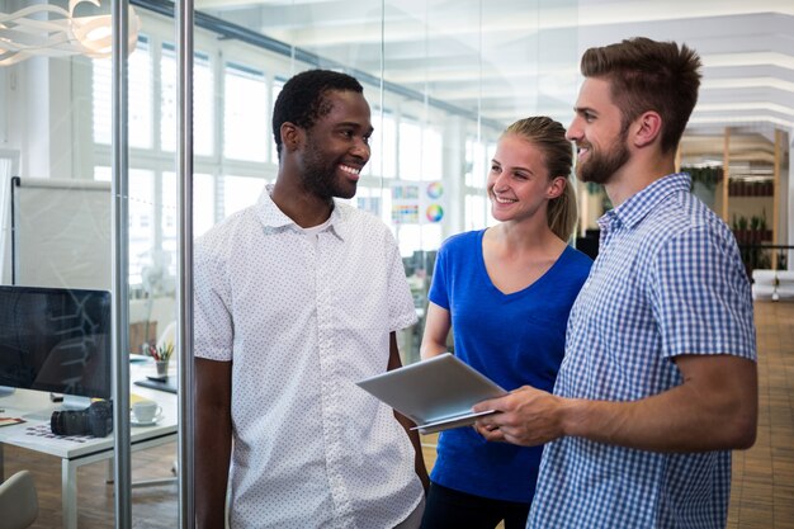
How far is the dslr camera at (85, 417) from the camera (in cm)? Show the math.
Edge pixels: (50, 418), (112, 418)
Physical size ≈ 12.7 cm
Size in the image = 112 - 50 = 62 px
Focal length ≈ 800 px
Depth = focal length × physical size / size in the image = 800 × 12.7 / 62 = 163.9 cm
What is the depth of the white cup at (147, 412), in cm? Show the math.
Edge pixels: (131, 411), (160, 411)
Physical size ≈ 7.6 cm
Size in the image = 160 - 131 = 29 px
Depth = focal length × physical size / size in the image = 800 × 7.6 / 29 = 209.7 cm
